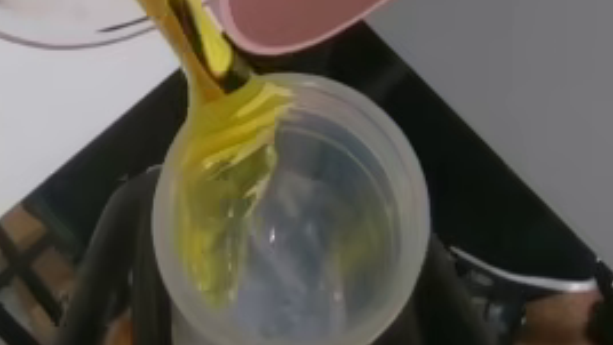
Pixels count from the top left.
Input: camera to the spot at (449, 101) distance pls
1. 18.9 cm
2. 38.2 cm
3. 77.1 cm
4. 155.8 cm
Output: 3
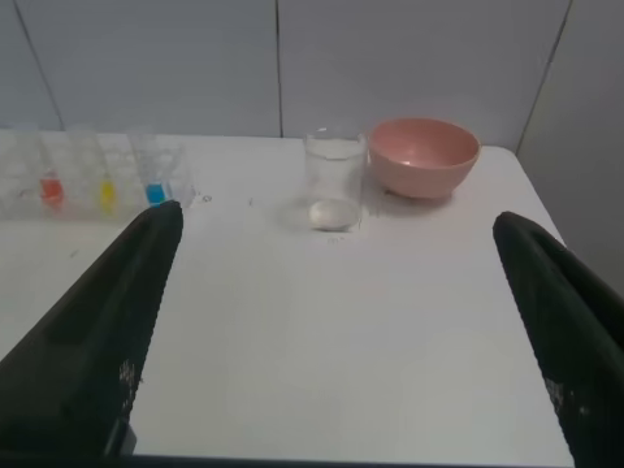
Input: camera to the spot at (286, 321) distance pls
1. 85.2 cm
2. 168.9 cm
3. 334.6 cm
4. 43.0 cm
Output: 4
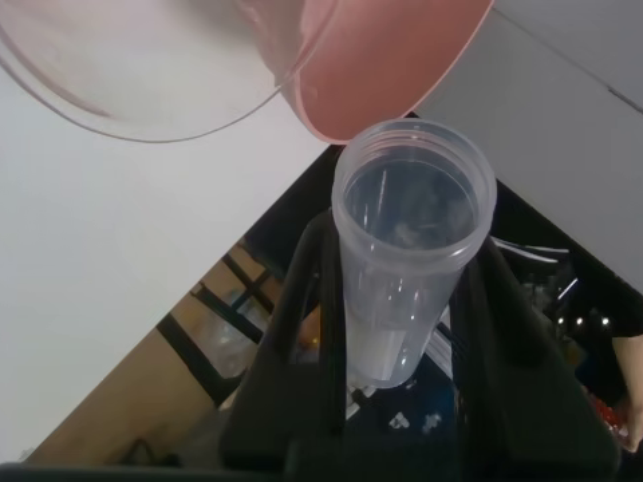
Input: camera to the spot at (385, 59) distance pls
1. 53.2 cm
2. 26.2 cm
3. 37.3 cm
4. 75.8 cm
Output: 2
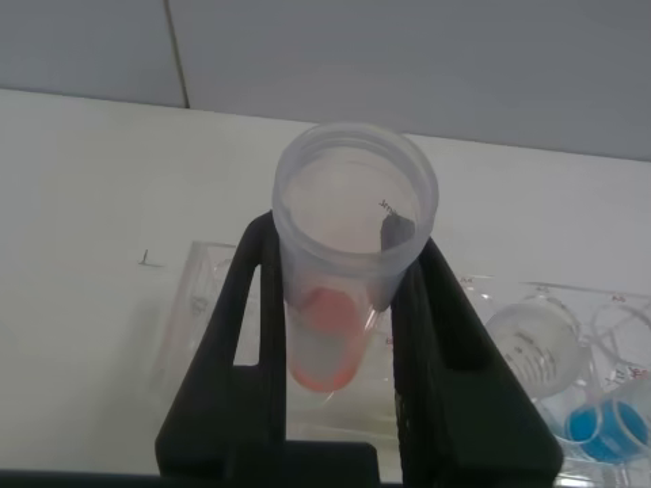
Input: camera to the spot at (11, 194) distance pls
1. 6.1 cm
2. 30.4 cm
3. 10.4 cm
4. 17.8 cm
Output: 2
